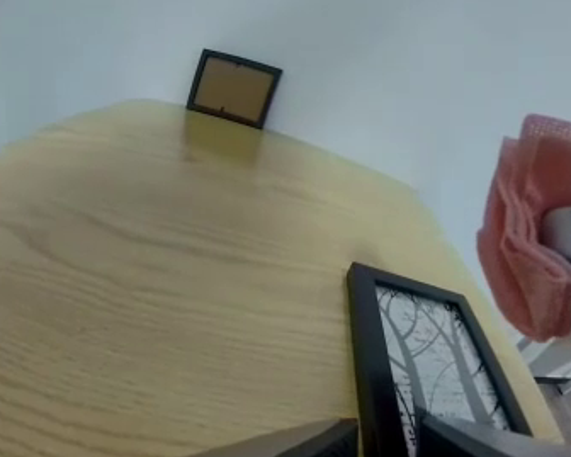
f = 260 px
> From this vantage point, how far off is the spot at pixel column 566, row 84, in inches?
12.5 in
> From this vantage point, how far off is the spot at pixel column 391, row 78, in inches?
17.1 in
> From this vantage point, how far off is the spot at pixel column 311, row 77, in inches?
18.3 in
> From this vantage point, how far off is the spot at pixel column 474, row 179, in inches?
18.6 in
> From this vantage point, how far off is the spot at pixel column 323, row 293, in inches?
6.7 in
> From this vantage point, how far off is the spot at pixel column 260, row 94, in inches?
18.9 in
